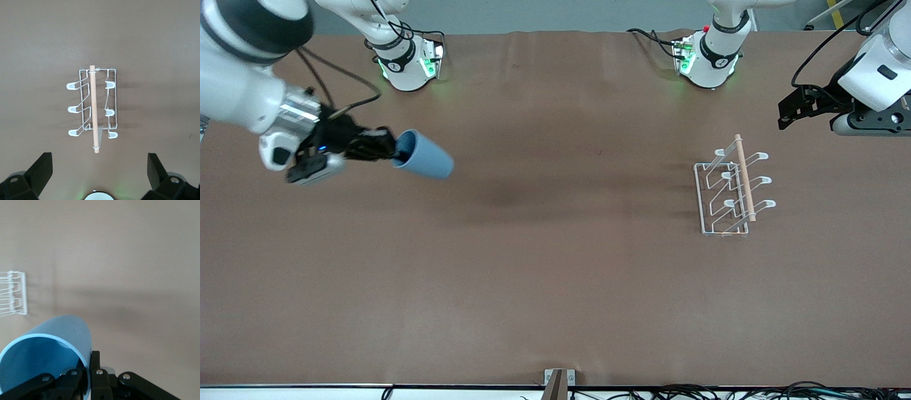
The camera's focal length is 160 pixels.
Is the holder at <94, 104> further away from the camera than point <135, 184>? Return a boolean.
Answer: False
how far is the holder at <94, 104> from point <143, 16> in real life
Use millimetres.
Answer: ~355 millimeters
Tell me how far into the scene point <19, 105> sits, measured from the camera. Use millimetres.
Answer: ~646 millimeters
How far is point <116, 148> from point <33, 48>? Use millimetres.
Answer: ~497 millimeters
